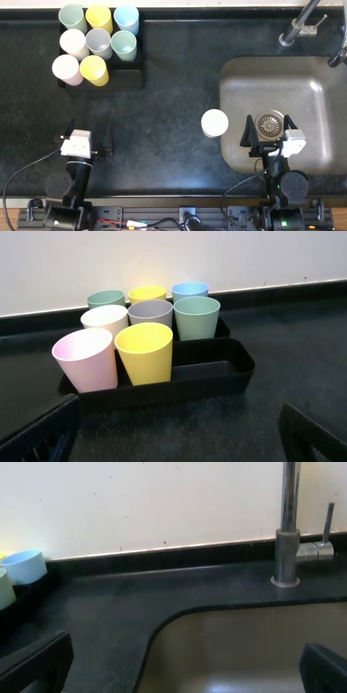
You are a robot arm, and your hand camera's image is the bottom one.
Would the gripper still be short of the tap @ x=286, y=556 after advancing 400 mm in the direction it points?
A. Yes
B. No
B. No
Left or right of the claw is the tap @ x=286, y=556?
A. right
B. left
A. right
